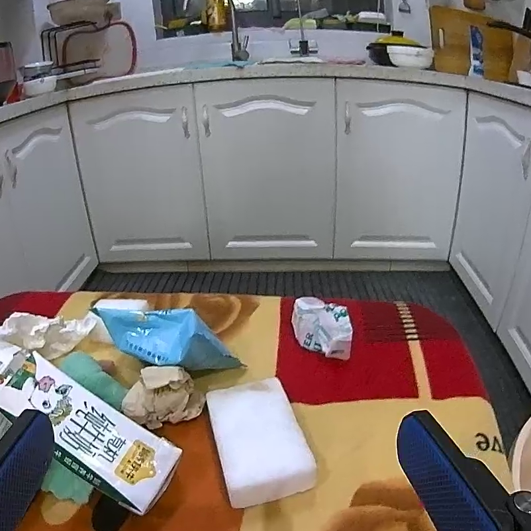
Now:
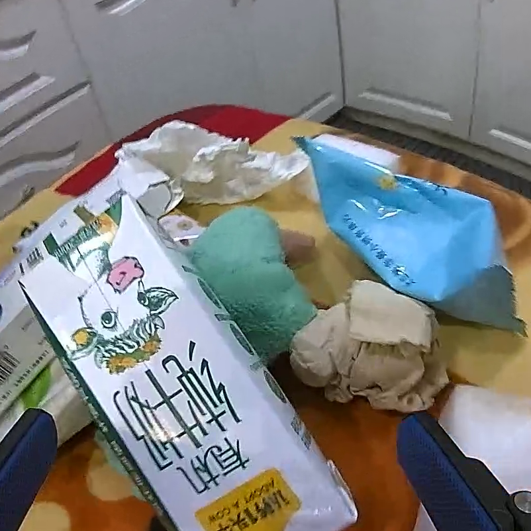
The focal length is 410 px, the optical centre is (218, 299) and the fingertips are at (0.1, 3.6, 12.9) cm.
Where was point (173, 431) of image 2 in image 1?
[90, 439]
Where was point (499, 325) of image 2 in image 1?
[226, 366]
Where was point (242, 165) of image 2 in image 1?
[59, 332]
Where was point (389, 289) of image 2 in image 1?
[158, 366]
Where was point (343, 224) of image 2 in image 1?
[126, 345]
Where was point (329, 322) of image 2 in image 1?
[135, 391]
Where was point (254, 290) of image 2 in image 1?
[96, 386]
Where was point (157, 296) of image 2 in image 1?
[63, 388]
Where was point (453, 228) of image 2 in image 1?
[179, 328]
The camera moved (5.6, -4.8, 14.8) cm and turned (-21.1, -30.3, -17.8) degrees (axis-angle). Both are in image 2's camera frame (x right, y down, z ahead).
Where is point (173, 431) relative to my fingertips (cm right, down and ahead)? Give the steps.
In image 1: (90, 439)
Lens distortion: large, but it has little effect on this depth
With the camera's turn undone = (90, 439) rotated by (21.1, 30.3, 17.8) degrees = (301, 271)
Disparity in y = 271 − 431 = -160 px
Pixels from centre = 271 − 299 = -28 px
Depth = (focal length × move down − pixels from centre × move ahead) / disparity = (410 × (-4.8) − (-28) × 14.8) / (-160) = (-1968 − (-414.4)) / (-160) = -1553.6 / (-160) = 9.7 cm
Right of the camera ≈ -1.1 cm
Down from the camera ≈ 3.3 cm
Offset = (right, down, depth) − fingertips = (-1.1, 3.3, 9.7) − (0.1, 3.6, 12.9) = (-1.2, -0.3, -3.2) cm
Between the fingers? maybe
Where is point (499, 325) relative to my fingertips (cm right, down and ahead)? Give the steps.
In image 1: (226, 366)
Lens distortion: large, but it has little effect on this depth
With the camera's turn undone = (226, 366) rotated by (21.1, 30.3, 17.8) degrees = (468, 248)
Disparity in y = 248 − 325 = -77 px
Pixels from centre = 248 − 299 = -51 px
Depth = (focal length × move down − pixels from centre × move ahead) / disparity = (410 × (-4.8) − (-51) × 14.8) / (-77) = (-1968 − (-754.8)) / (-77) = -1213.2 / (-77) = 15.8 cm
Right of the camera ≈ 13.1 cm
Down from the camera ≈ 1.2 cm
Offset = (right, down, depth) − fingertips = (13.1, 1.2, 15.8) − (0.1, 3.6, 12.9) = (13.0, -2.4, 2.9) cm
Between the fingers? no
